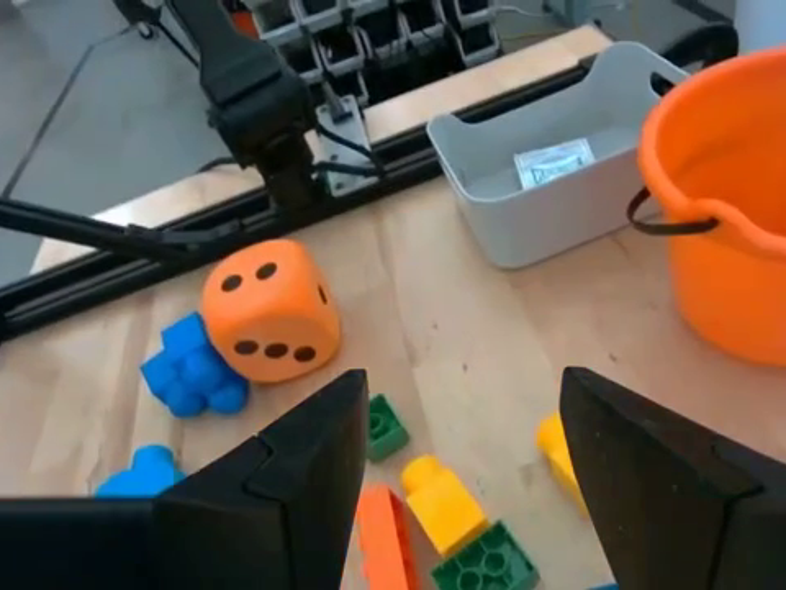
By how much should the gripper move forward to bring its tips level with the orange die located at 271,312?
approx. 23.9 centimetres

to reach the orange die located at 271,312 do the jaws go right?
no

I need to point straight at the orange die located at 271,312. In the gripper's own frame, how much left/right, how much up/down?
left: 10.7 centimetres, down: 8.0 centimetres

